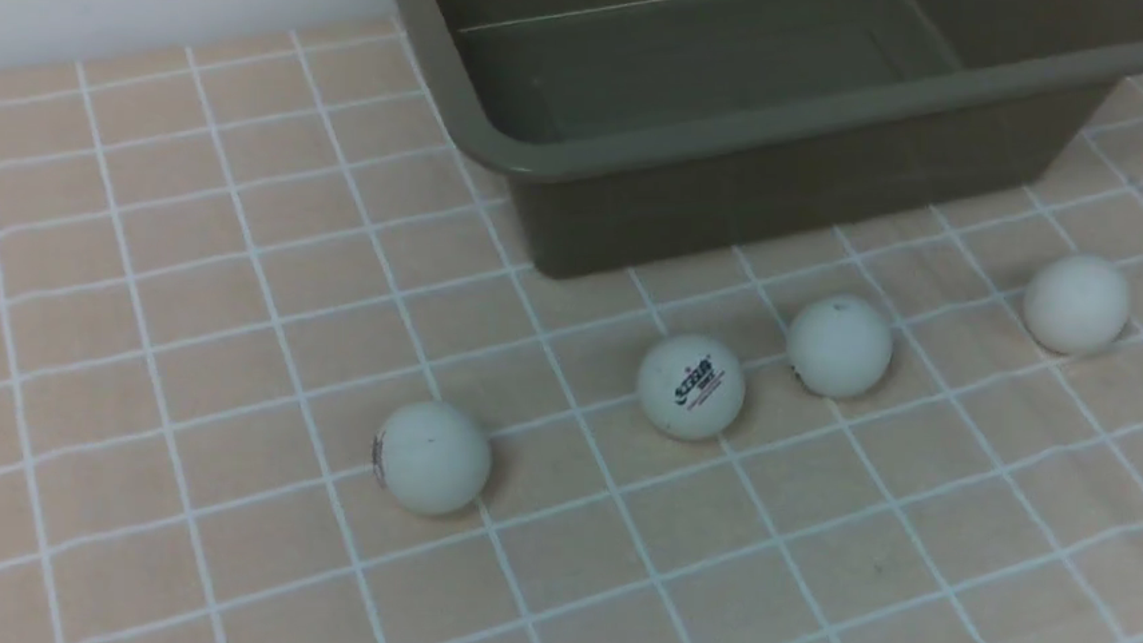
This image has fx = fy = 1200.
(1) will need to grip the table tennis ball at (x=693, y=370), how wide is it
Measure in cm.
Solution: Approximately 3.8 cm.
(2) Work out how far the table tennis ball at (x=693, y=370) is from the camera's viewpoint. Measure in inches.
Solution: Looks like 16.9 in.
